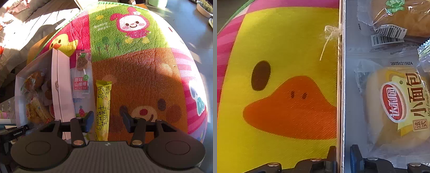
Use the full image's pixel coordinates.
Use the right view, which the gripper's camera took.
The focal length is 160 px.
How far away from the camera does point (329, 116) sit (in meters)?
0.158

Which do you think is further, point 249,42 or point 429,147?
point 249,42

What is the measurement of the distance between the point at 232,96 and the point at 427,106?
0.219 m

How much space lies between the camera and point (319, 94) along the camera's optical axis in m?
0.167

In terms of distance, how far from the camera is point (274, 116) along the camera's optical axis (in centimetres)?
16.8

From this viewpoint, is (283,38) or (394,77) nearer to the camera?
(394,77)

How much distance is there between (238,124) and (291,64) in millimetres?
97

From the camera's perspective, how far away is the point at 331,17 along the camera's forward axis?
196mm

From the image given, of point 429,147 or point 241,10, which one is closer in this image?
point 429,147

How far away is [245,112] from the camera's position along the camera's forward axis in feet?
0.571

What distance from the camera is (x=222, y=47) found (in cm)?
20.7

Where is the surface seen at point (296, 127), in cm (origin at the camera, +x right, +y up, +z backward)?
(-2.8, -4.2, -16.1)

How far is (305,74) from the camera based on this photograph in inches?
6.94

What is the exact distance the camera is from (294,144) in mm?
157

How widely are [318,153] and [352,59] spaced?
10.6 centimetres

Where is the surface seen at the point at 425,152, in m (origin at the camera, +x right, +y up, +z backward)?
(0.102, -0.064, -0.128)
